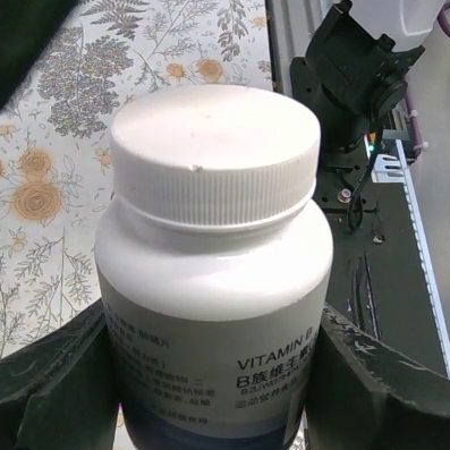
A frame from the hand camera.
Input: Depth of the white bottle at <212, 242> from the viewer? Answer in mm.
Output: 83 mm
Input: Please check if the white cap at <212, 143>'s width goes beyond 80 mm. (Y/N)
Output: N
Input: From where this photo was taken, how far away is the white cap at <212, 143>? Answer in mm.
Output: 81 mm
